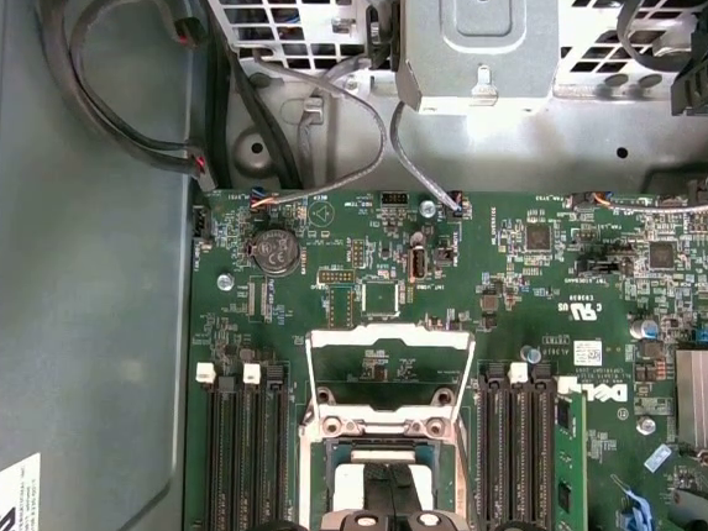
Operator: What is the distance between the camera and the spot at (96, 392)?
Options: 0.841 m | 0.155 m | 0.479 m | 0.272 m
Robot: 0.155 m
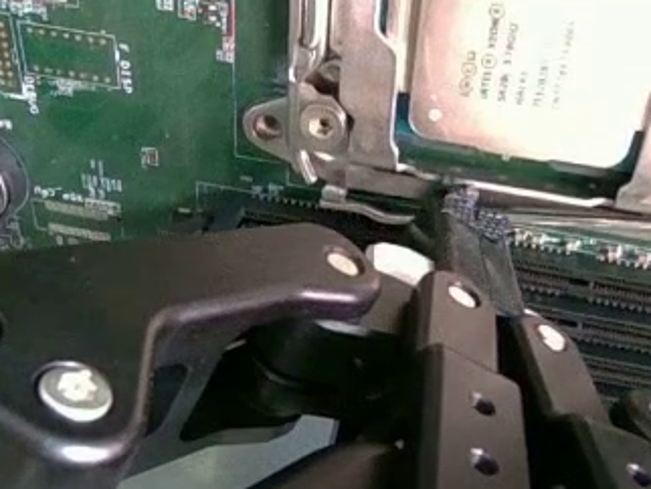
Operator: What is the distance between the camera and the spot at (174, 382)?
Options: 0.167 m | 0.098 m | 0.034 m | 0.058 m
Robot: 0.098 m
